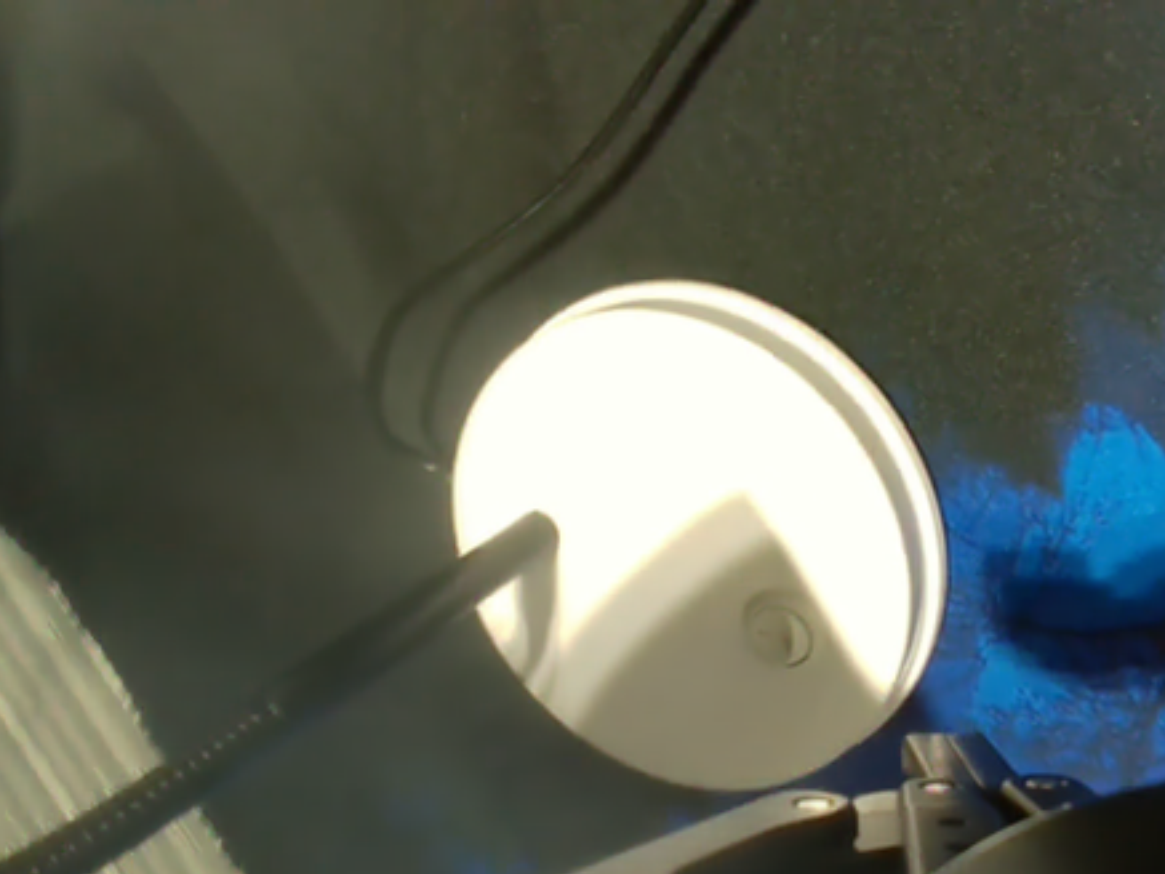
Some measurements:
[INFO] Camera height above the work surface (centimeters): 27.5
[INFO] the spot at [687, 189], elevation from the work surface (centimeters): 0.0
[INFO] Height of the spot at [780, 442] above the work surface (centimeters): 2.2
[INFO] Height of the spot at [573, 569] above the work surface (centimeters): 2.5
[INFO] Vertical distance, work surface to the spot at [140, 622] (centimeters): 0.0
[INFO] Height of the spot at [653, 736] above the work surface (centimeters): 2.4
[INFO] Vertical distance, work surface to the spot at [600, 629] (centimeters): 2.6
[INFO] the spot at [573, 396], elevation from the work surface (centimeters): 2.2
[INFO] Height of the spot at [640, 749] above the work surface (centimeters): 2.4
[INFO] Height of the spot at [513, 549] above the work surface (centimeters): 4.0
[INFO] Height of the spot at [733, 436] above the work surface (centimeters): 2.2
